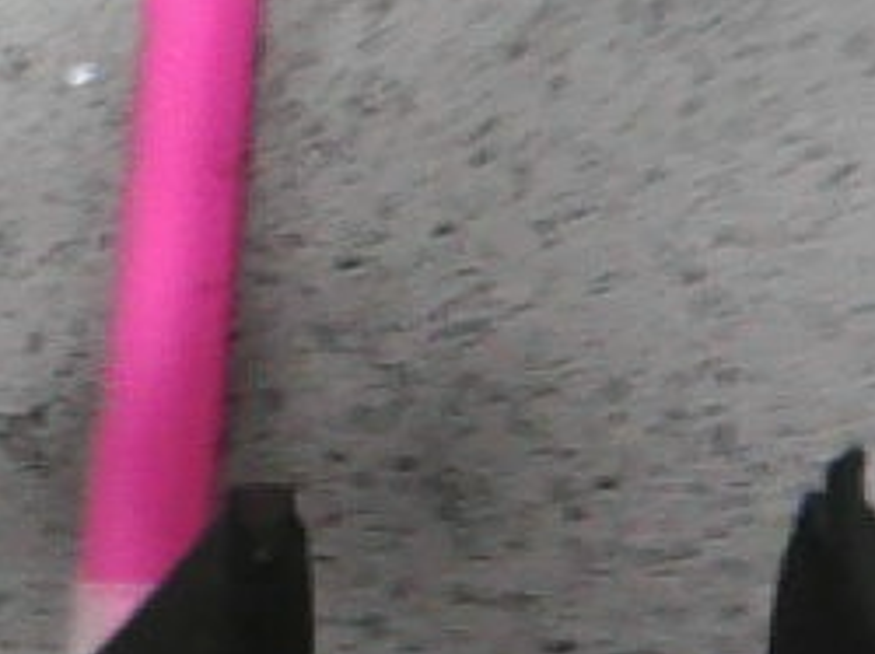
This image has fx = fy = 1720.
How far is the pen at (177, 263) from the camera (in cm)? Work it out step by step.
Physical span ~ 1.6 cm
Endpoints: (116, 257), (238, 270)
Span in the image = sqrt((238 - 116)**2 + (270 - 257)**2) = 123 px
Depth = focal length * physical span / span in the image = 1720 * 1.6 / 123 = 22.4 cm
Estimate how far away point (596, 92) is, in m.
0.248
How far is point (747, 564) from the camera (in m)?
0.232
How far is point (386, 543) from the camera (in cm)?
23.0
